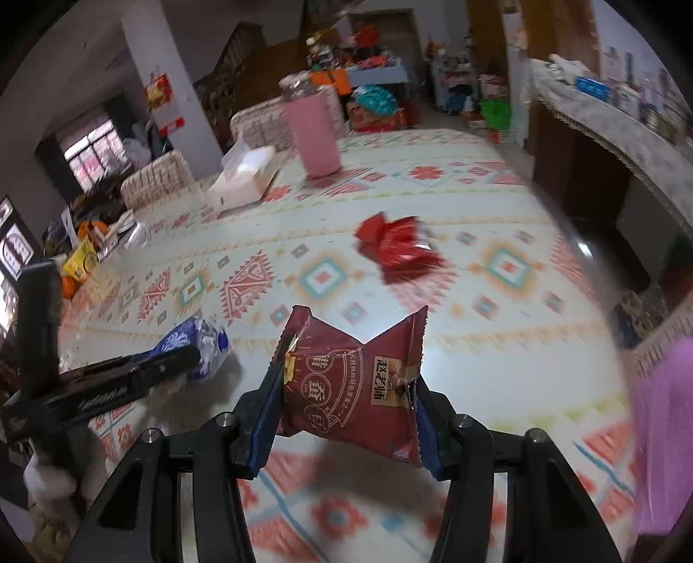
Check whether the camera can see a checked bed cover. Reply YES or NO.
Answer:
NO
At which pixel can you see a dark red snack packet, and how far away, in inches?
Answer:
(351, 386), 3.9 inches
